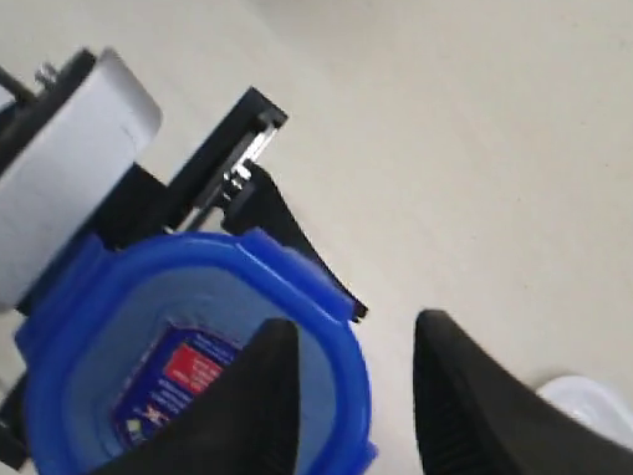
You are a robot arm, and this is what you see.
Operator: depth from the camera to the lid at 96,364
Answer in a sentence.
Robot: In camera coordinates, the lid at 96,364 has a depth of 0.168 metres.
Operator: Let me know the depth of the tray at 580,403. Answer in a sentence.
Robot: Measured from the camera, the tray at 580,403 is 0.362 metres away.
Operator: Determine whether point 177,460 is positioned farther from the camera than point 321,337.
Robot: no
